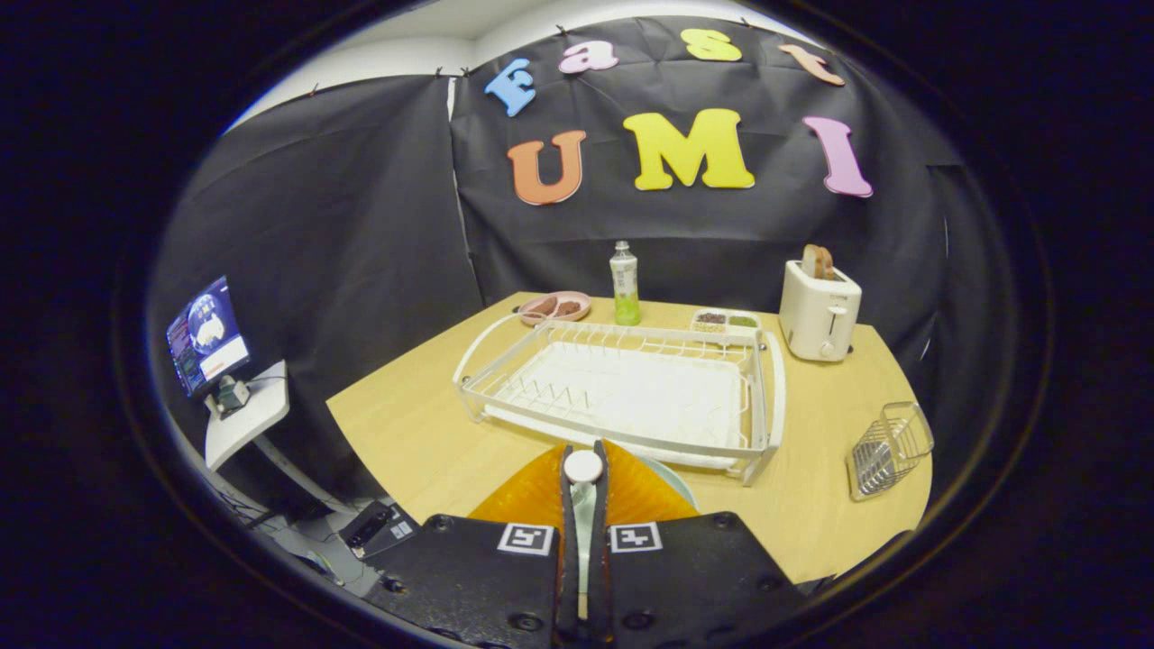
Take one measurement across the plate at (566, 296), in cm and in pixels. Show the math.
True size: about 21.3 cm
Edge pixels: (517, 311), (591, 303)
Apparent size = sqrt((591 - 517)^2 + (311 - 303)^2) = 74 px
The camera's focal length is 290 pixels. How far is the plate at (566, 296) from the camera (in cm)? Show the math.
Distance from the camera = focal length * true size / apparent size = 290 * 21.3 / 74 = 83.5 cm
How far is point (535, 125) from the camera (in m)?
0.743
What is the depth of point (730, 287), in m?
0.756
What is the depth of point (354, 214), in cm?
62.9
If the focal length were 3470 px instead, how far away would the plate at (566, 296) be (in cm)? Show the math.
Distance from the camera = focal length * true size / apparent size = 3470 * 21.3 / 74 = 998.8 cm
